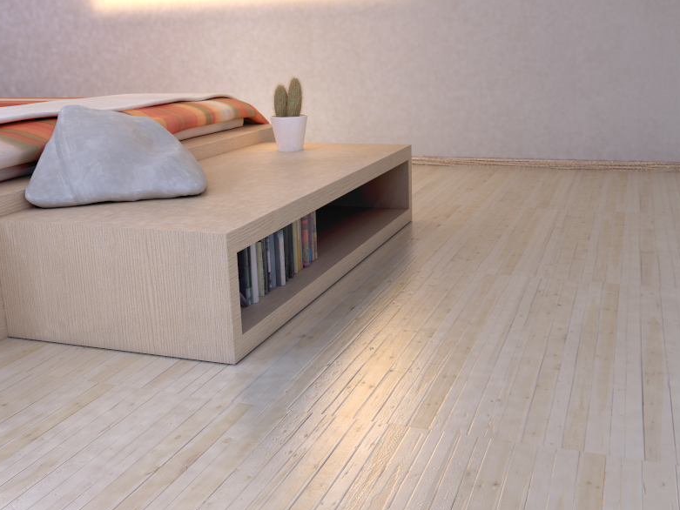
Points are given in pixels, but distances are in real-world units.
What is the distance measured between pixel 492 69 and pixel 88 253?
294 cm

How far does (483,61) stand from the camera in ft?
13.7

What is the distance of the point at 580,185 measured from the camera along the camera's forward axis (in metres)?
3.69

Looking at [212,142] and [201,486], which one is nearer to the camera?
[201,486]

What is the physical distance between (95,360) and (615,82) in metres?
3.17

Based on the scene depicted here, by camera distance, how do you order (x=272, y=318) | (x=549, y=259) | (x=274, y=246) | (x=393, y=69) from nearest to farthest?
(x=272, y=318) → (x=274, y=246) → (x=549, y=259) → (x=393, y=69)

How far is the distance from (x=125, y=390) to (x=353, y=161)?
1.26 m

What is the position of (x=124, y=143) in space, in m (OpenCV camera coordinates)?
(-0.59, -0.31, 2.13)

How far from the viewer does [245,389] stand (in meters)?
1.63

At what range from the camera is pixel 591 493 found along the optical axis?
3.98ft

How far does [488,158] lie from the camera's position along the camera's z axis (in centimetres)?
430

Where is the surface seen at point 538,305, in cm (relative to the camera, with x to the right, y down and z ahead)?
(53, 14, 206)

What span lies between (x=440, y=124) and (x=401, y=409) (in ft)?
10.1

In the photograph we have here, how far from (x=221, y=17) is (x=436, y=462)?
3.90 meters

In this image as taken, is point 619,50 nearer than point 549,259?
No

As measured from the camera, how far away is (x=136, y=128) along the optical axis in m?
2.25

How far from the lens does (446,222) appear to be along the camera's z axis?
3.04 meters

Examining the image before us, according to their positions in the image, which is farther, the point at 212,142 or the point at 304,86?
the point at 304,86

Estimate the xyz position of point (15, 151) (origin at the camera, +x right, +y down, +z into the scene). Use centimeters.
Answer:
(-86, -27, 205)

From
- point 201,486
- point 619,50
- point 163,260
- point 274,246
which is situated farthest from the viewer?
point 619,50

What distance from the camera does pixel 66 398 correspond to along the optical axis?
1.62m

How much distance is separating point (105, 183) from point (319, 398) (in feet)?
2.82

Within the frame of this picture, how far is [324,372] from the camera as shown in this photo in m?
1.69
